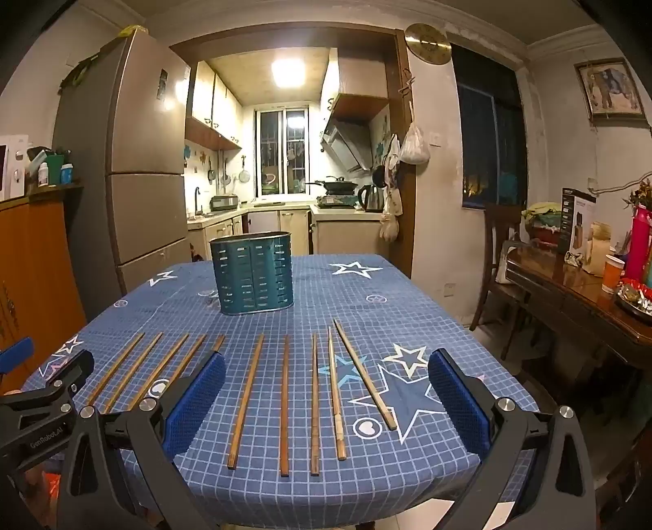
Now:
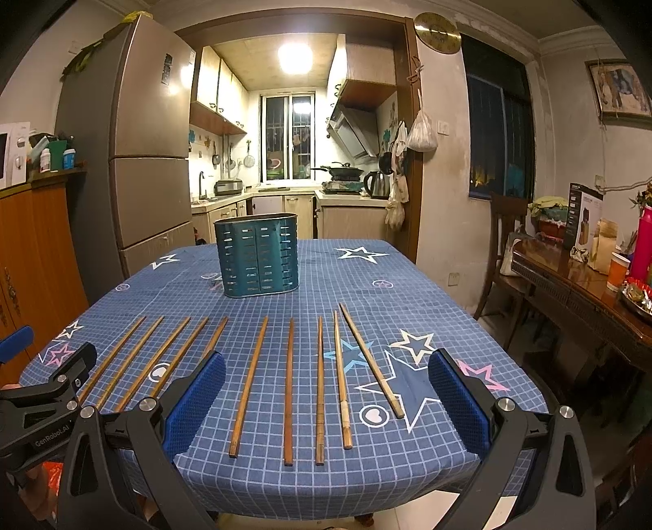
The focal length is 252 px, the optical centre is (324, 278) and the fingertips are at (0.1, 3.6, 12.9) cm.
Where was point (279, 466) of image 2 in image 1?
[276, 476]
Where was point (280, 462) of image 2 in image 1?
[277, 473]
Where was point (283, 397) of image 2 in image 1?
[279, 412]
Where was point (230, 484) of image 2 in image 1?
[229, 495]
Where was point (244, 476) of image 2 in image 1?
[242, 486]
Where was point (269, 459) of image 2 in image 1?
[266, 470]
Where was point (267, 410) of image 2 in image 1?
[264, 424]
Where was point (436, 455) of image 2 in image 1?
[428, 464]
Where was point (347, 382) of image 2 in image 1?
[341, 396]
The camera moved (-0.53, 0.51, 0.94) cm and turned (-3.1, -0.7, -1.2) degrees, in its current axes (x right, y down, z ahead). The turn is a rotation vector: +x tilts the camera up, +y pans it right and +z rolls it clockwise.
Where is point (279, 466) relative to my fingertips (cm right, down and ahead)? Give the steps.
Match in image 1: (276, 476)
Lens distortion: too large to triangulate
Depth by eye: about 16.0 cm
Right of the camera: about -3.7 cm
Down from the camera: about 15.3 cm
Offset = (right, down, depth) - fingertips = (-3.7, 15.3, 16.0) - (0.1, 3.6, 12.9) = (-3.8, 11.7, 3.1) cm
Would the fingertips close on that exact spot? no
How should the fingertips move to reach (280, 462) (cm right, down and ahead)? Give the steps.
Match in image 1: (277, 473)
Lens distortion: too large to triangulate
Depth by eye: about 16.4 cm
Right of the camera: about -3.6 cm
Down from the camera: about 15.2 cm
Offset = (right, down, depth) - fingertips = (-3.6, 15.2, 16.4) - (0.1, 3.6, 12.9) = (-3.7, 11.6, 3.5) cm
Would the fingertips close on that exact spot? no
